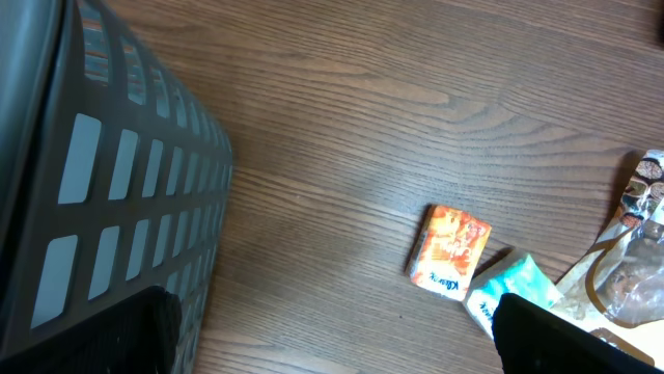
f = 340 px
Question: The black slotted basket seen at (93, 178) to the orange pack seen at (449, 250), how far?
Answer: Measured in 3D, the distance from the black slotted basket seen at (93, 178) to the orange pack seen at (449, 250) is 10.8 in.

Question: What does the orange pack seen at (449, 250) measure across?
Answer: The orange pack seen at (449, 250) has a width of 2.2 in.

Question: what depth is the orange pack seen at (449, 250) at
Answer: Along the camera's viewing axis, the orange pack seen at (449, 250) is 12.0 in out.

